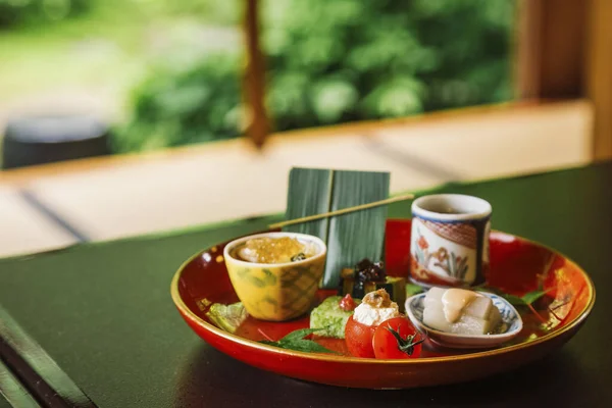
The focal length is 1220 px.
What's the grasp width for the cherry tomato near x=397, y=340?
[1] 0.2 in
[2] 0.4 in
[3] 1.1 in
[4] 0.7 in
[3]
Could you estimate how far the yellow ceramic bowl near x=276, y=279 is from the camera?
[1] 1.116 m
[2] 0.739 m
[2]
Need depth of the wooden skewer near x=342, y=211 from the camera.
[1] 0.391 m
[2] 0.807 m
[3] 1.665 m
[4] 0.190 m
[2]
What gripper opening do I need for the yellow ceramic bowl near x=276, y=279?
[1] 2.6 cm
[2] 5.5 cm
[2]
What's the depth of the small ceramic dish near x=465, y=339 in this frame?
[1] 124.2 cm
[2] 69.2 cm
[2]
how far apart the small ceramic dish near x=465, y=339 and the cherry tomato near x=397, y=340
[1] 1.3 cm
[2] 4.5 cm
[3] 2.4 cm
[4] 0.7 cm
[2]
